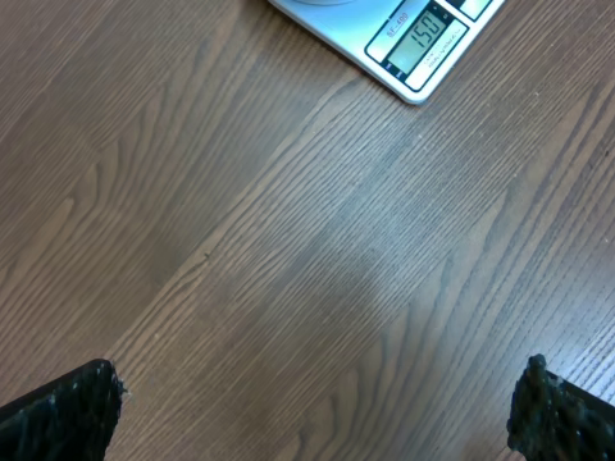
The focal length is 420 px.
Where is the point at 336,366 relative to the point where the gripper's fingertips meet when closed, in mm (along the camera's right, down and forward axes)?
(21, 75, 236)

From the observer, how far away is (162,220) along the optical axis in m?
0.36

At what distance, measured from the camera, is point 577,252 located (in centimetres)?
31.4

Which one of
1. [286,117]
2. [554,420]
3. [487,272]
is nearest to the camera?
[554,420]

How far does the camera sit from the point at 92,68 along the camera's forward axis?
38.2 cm

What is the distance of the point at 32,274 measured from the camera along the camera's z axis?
14.66 inches

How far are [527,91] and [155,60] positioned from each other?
1.046 ft

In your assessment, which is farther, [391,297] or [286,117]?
[286,117]

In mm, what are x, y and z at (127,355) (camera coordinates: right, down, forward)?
(-152, 106, 354)

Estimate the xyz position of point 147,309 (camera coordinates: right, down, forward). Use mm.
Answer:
(-135, 67, 355)

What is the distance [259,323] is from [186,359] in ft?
0.23

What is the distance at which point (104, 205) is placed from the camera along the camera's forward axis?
0.37m

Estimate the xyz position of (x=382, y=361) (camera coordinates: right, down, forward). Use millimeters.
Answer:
(59, 104, 326)

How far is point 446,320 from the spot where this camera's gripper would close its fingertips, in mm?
254

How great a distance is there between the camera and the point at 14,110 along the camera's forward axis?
1.278ft

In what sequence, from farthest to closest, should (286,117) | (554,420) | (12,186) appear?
(12,186) > (286,117) > (554,420)

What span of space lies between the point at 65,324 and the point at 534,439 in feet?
1.25

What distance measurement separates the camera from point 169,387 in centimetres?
34.7

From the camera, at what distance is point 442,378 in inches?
12.56

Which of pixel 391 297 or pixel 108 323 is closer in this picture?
pixel 391 297

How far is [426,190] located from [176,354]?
246 mm

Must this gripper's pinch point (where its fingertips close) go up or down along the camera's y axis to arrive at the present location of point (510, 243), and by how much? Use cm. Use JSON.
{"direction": "up", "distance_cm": 2.3}

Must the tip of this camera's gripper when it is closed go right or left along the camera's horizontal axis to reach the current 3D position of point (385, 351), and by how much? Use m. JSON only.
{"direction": "right", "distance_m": 0.060}

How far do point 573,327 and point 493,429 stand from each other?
0.325 ft

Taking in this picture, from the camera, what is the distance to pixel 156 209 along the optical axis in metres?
0.36

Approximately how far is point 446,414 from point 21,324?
36.8 centimetres
